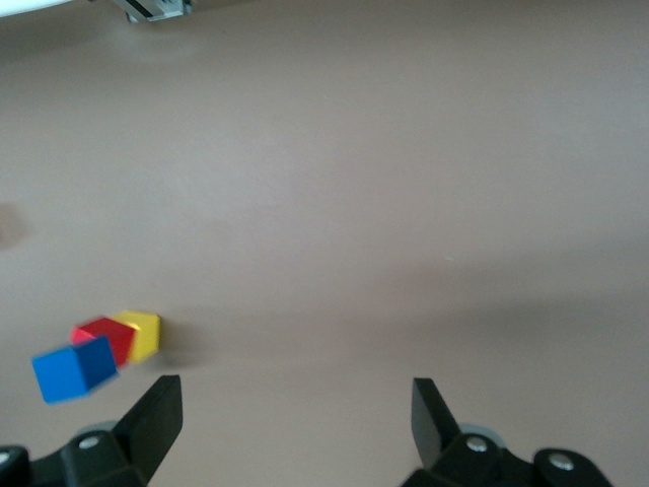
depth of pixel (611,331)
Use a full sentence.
In camera coordinates, pixel (611,331) has a depth of 469 mm.
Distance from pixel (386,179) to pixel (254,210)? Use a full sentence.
The estimated distance from pixel (386,179) to pixel (254,210) is 172 mm.
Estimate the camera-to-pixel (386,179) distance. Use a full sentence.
Relative to the camera, pixel (386,179) sits at a depth of 481 mm.
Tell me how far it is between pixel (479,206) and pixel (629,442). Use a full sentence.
The estimated distance from pixel (629,442) to pixel (479,206) is 346 mm.
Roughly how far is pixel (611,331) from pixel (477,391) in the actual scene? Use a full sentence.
The direct distance between pixel (611,331) and pixel (477,391) works out to 176 mm.
